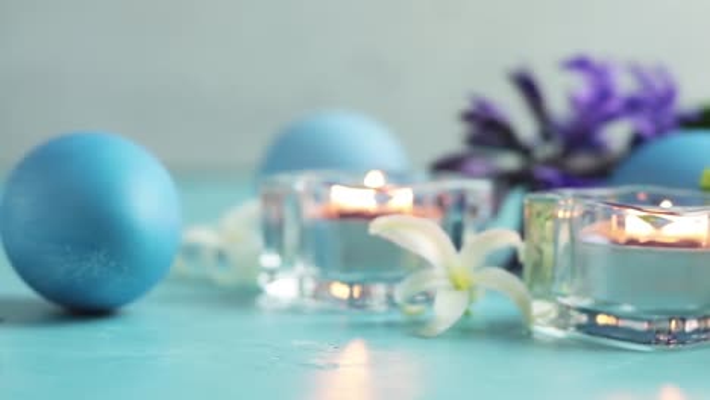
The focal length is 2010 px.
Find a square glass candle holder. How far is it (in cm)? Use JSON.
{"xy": [343, 238], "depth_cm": 49.2}
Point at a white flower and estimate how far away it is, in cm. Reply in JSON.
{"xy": [451, 268], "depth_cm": 47.0}
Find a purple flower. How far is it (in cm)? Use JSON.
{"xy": [574, 129], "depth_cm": 57.8}
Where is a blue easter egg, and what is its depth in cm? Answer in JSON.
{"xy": [334, 146], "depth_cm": 60.9}
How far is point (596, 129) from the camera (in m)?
0.578
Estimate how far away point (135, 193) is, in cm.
46.3
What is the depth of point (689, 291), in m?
0.441
